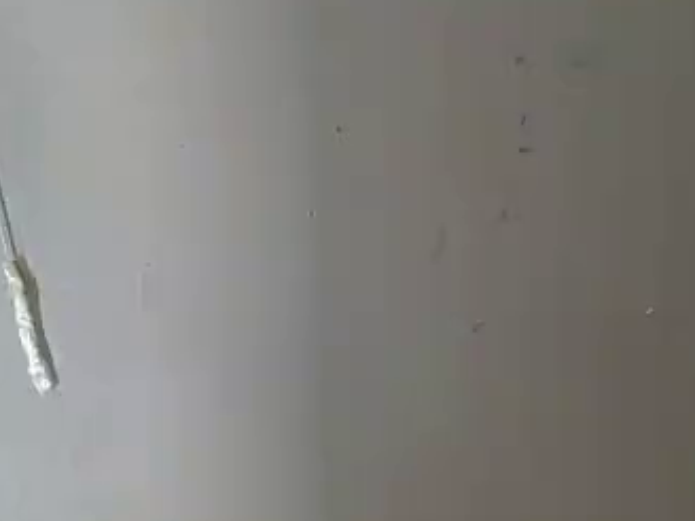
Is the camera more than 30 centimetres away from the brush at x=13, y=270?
Yep

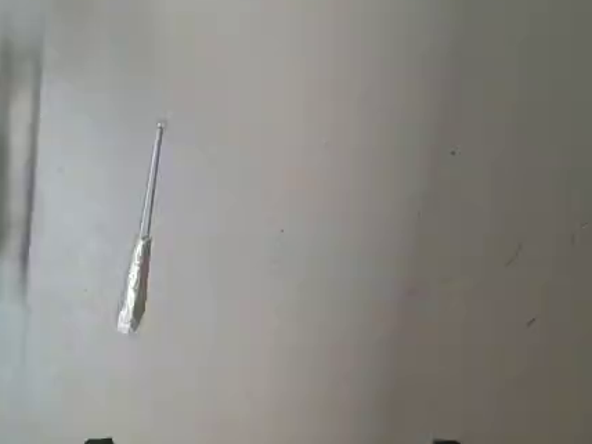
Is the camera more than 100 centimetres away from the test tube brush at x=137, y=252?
Nope

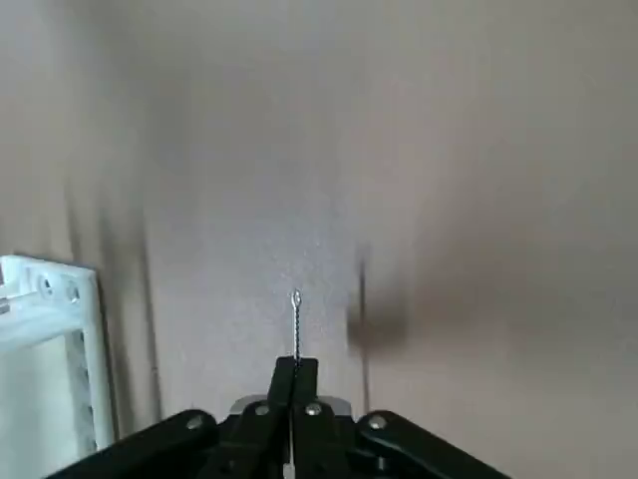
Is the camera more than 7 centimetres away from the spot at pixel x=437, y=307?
Yep

